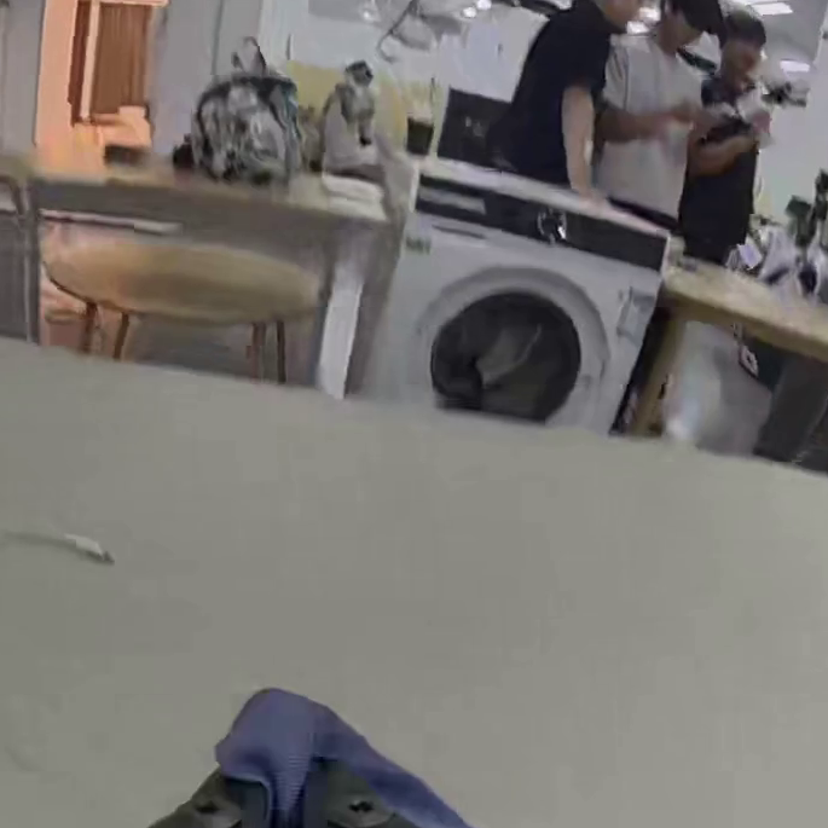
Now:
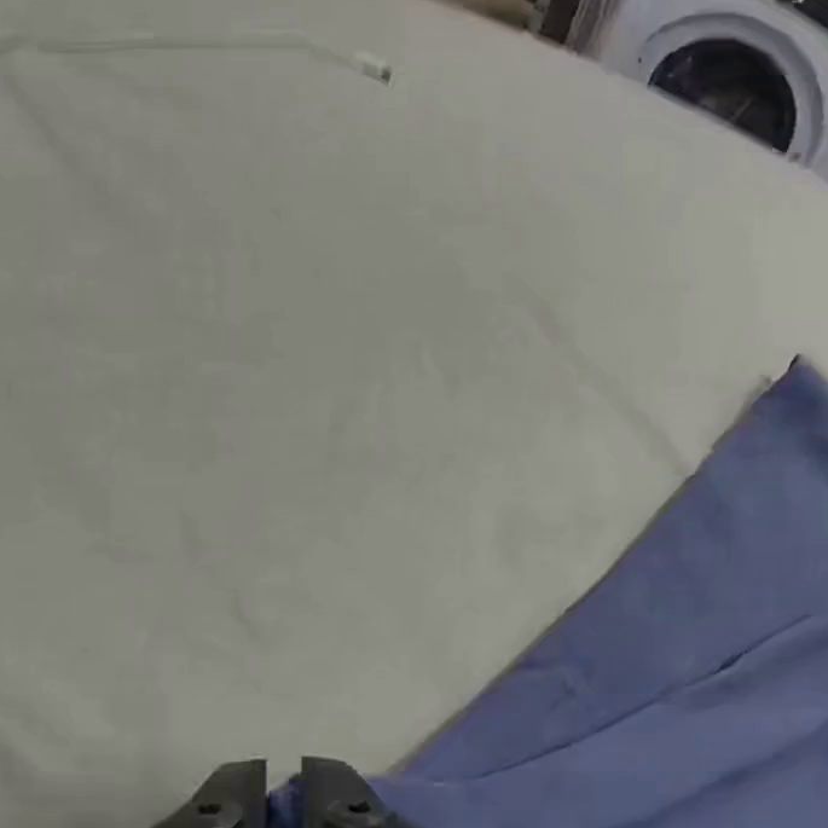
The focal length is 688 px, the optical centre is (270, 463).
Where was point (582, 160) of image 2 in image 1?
[299, 595]
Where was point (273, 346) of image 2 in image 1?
out of view
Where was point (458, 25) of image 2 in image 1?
[204, 416]
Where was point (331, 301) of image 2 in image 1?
out of view
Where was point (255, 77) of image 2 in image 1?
out of view
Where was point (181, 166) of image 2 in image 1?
out of view
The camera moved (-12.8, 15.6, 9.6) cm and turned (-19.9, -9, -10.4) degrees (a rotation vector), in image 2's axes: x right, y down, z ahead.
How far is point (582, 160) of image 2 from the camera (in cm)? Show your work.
Same point in image 1: (299, 595)
Lens distortion: too large to triangulate
Estimated depth ~ 45.9 cm
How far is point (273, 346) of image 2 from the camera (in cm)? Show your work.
Same point in image 1: out of view, so can't triangulate
Estimated depth ~ 26.5 cm
